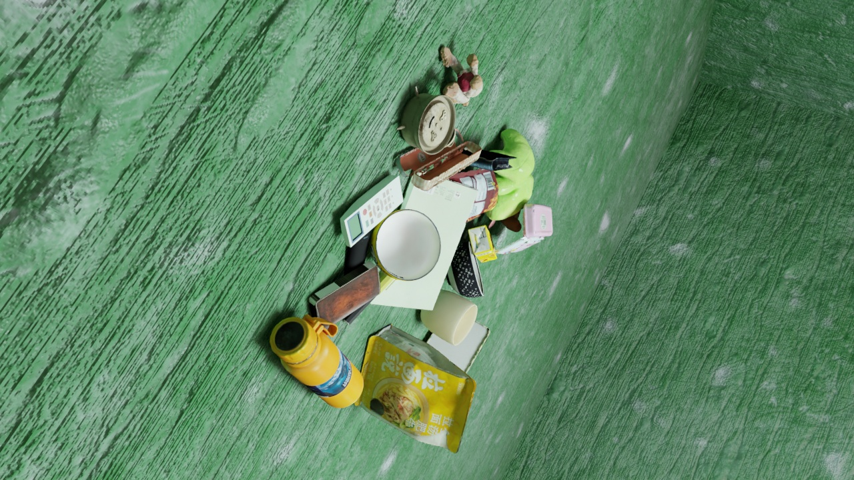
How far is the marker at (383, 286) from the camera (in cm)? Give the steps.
Edge pixels: (389, 274), (346, 321)
Actual span parallel to the image plane: about 10.9 cm
Span in the image = sqrt((389 - 346)^2 + (321 - 274)^2) = 64 px
Focal length: about 610 px
Distance = focal length * actual span / span in the image = 610 * 10.9 / 64 = 103.9 cm
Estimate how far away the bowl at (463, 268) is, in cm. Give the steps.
Edge pixels: (461, 239), (474, 297)
Actual span parallel to the image plane: about 12.7 cm
Span in the image = sqrt((474 - 461)^2 + (297 - 239)^2) = 59 px
Distance = focal length * actual span / span in the image = 610 * 12.7 / 59 = 131.3 cm
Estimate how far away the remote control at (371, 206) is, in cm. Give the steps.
Edge pixels: (341, 234), (401, 182)
Actual span parallel to the image plane: about 12.2 cm
Span in the image = sqrt((401 - 341)^2 + (234 - 182)^2) = 79 px
Distance = focal length * actual span / span in the image = 610 * 12.2 / 79 = 94.2 cm
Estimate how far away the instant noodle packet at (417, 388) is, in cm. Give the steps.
Edge pixels: (364, 355), (468, 415)
Actual span parallel to the image plane: about 22.4 cm
Span in the image = sqrt((468 - 364)^2 + (415 - 355)^2) = 120 px
Distance = focal length * actual span / span in the image = 610 * 22.4 / 120 = 113.9 cm
